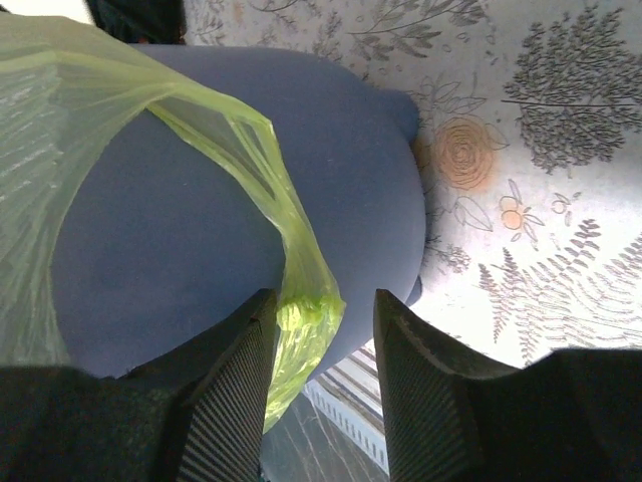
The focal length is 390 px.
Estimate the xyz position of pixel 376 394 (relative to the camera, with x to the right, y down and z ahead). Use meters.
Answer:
(0.050, 0.135, 0.356)

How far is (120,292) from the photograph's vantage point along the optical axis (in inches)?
4.52

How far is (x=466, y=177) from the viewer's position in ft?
0.69

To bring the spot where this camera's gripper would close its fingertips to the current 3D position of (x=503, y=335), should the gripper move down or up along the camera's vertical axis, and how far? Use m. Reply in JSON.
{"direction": "down", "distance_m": 0.033}

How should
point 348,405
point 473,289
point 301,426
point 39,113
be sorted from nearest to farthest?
point 39,113, point 473,289, point 348,405, point 301,426

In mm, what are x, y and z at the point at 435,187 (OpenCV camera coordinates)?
(67, -35, 232)

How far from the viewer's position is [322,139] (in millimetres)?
168

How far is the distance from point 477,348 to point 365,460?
0.787 ft

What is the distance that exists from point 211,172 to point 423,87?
14.2 cm

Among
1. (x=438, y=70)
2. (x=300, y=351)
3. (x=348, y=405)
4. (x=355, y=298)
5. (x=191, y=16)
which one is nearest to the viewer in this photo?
(x=300, y=351)

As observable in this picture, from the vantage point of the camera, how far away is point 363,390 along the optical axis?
0.37 meters

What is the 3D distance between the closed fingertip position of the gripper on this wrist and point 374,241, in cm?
4.5

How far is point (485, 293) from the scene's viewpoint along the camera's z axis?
0.22 metres

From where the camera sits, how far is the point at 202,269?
12.9 cm

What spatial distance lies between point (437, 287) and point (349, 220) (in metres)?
0.11

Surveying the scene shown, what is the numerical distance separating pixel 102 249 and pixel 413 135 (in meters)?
0.18

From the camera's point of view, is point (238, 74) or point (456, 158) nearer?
point (238, 74)

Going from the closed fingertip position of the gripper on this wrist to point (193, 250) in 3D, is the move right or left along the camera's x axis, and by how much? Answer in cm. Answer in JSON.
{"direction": "left", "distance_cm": 4.2}

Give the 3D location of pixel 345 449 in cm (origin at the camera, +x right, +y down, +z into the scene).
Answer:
(2.7, 23.3, 44.5)

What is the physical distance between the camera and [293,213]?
0.467 ft

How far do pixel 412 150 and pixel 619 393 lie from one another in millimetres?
219

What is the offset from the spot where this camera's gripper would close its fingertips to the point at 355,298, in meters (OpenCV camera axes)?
(0.015, 0.005, 0.029)

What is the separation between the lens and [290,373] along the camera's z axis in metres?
0.16

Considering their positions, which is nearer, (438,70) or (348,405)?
(438,70)

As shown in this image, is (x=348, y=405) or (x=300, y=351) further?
(x=348, y=405)

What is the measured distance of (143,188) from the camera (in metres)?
0.12

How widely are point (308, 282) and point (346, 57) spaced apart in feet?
0.60
